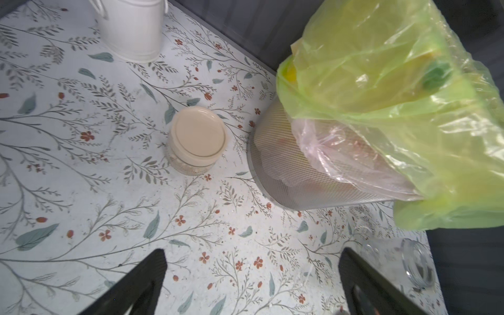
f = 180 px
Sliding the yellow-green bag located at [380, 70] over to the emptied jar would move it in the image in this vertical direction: down.
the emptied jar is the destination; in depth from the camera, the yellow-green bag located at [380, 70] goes farther
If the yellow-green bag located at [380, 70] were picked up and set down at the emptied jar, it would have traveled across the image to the left.
